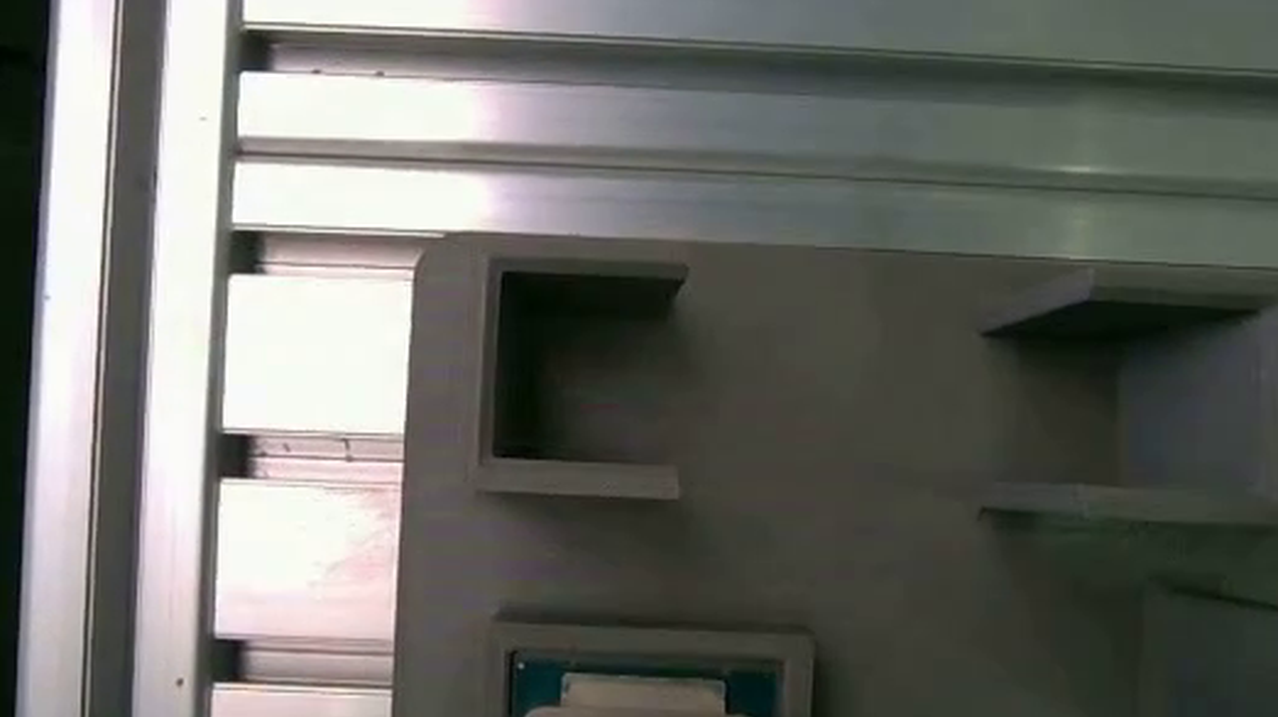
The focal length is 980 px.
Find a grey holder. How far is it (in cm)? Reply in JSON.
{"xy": [1198, 363], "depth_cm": 16.0}
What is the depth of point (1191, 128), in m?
0.19
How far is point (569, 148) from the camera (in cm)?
19.2
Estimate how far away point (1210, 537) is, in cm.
18.4
